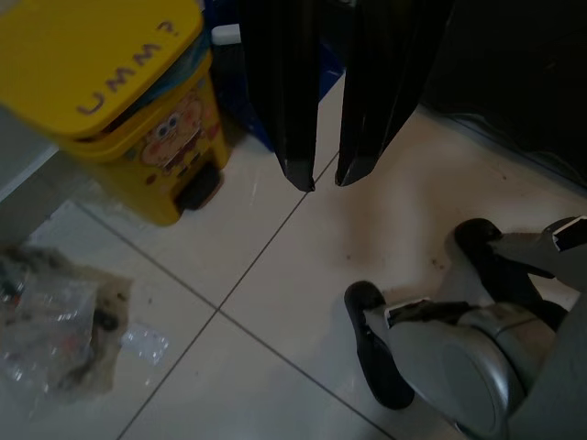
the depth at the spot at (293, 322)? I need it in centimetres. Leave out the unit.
61.3
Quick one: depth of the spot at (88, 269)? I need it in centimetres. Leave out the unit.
60.9
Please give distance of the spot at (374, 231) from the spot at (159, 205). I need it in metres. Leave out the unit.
0.383
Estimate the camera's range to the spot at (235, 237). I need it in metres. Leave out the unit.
0.655
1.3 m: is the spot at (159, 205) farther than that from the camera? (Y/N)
N
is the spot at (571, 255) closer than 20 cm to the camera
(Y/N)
N
